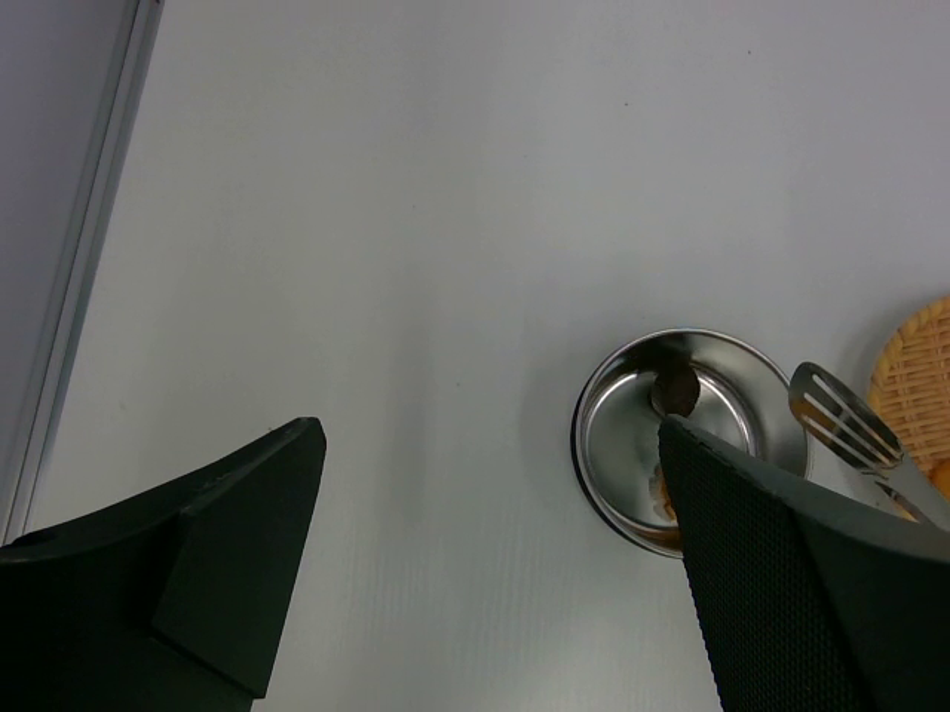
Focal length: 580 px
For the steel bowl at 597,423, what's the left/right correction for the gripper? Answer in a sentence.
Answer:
The lateral offset of the steel bowl at 597,423 from the gripper fingertips is 6.8cm right.
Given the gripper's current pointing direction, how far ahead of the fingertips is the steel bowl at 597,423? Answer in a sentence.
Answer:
The approach depth from the fingertips to the steel bowl at 597,423 is about 11.5cm.
